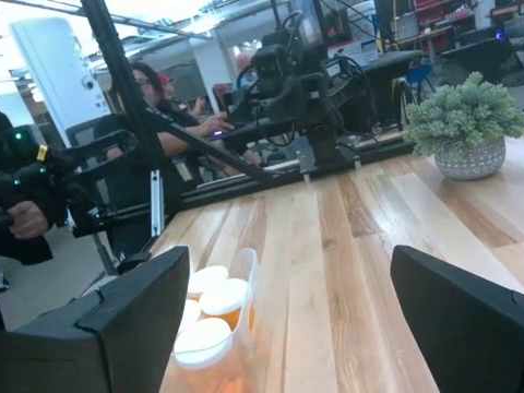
<question>Is it the white cap at (221,300) or the spiky green plant at (468,114) that's farther from the camera?</question>
<answer>spiky green plant</answer>
<question>the white cap at (221,300), width
Report lengths in mm. Leave out the unit.</question>
<answer>43</answer>
<question>The white cap at (221,300) and the spiky green plant at (468,114): distance in mm? Leave out the unit.</question>
<answer>390</answer>
